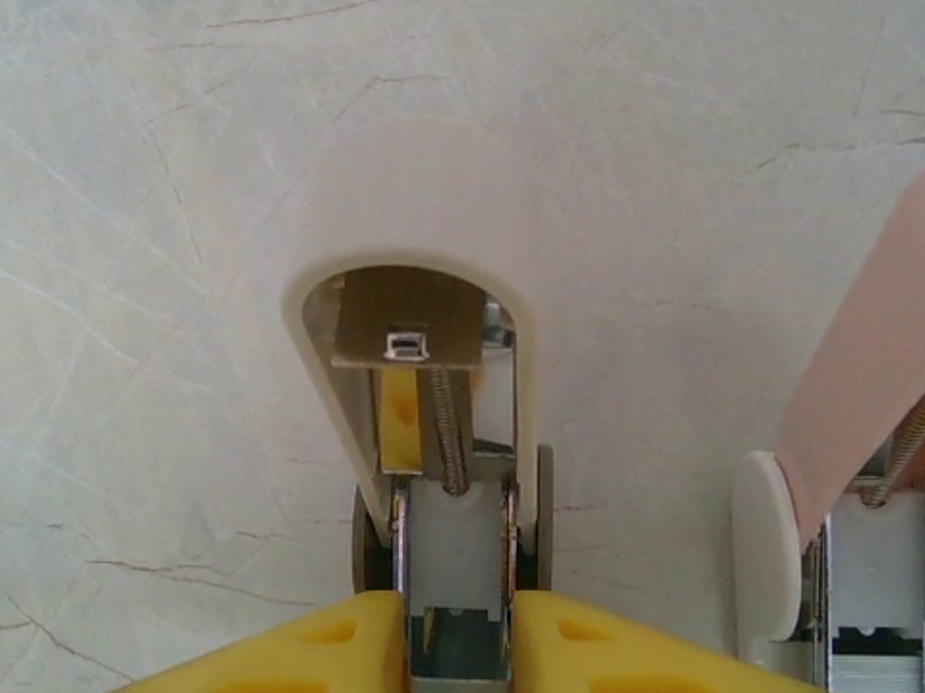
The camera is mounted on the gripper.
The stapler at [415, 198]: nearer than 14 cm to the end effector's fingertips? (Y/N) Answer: Y
